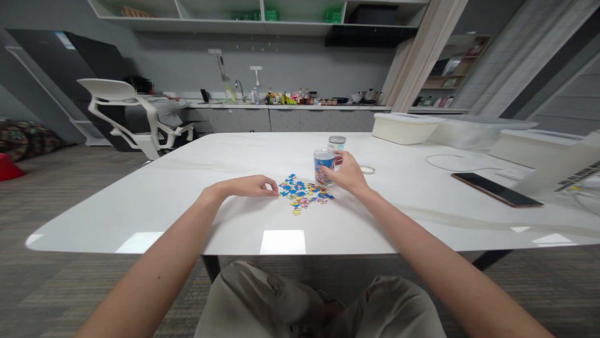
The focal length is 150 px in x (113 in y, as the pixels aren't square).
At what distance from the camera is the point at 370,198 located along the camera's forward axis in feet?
0.940

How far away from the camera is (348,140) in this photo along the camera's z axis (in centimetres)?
93.7

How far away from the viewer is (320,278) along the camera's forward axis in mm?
742

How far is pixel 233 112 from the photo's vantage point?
2.037 meters

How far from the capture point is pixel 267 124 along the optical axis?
6.983ft

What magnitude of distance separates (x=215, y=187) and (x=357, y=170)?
285 millimetres

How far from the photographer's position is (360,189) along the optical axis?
0.988 feet

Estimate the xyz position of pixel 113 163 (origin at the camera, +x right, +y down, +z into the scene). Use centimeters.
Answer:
(-224.5, -8.9, 179.4)

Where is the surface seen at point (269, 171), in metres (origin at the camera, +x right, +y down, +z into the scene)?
(-0.093, 0.011, 0.469)

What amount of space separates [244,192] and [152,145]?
6.209 ft

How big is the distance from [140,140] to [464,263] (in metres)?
2.255

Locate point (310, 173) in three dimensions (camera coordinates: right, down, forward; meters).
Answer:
(0.032, 0.020, 0.473)

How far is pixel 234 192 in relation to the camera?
28.8 cm

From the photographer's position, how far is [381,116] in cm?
81.1

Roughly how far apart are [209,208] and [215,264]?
1.664 feet

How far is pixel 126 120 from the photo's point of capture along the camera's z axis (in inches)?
58.57

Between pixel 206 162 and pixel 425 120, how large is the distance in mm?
938
